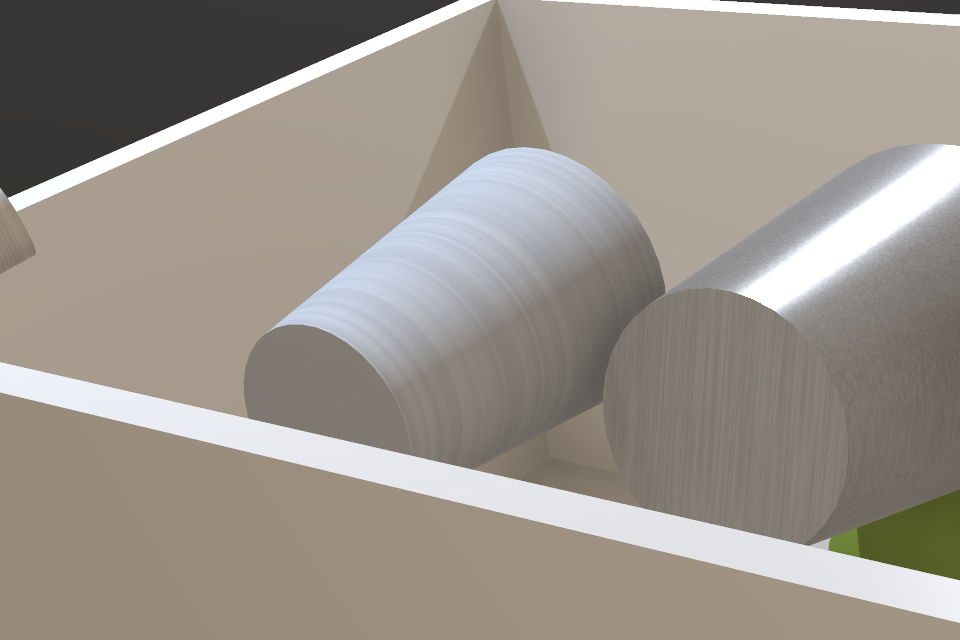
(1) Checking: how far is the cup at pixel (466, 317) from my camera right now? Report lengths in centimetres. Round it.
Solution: about 44 centimetres
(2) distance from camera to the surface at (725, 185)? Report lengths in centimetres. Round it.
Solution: about 65 centimetres
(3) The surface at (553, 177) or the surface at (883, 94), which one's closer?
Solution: the surface at (553, 177)
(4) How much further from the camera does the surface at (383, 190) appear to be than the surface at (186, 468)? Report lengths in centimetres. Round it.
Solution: about 25 centimetres
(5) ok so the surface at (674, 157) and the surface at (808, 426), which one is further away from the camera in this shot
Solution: the surface at (674, 157)
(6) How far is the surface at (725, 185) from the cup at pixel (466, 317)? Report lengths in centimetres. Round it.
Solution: about 23 centimetres
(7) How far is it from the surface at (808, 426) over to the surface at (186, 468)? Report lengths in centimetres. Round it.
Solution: about 13 centimetres
